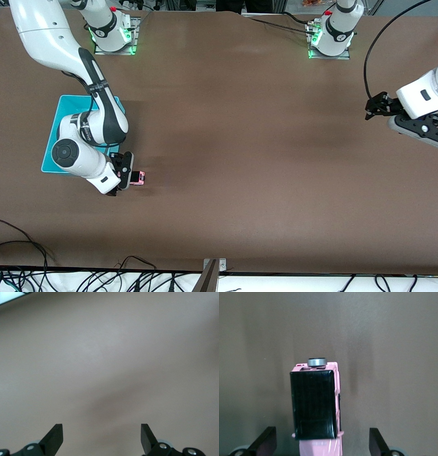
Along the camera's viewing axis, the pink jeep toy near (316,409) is 135 millimetres out.
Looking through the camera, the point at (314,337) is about 199 millimetres away.
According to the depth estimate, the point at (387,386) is 200 millimetres from the camera.
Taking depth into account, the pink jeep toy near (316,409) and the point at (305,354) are 88 millimetres apart.
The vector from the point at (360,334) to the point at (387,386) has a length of 75 millimetres.
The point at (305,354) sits 202 millimetres from the camera.
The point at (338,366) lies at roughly 201 millimetres from the camera.
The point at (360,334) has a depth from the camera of 195 millimetres.
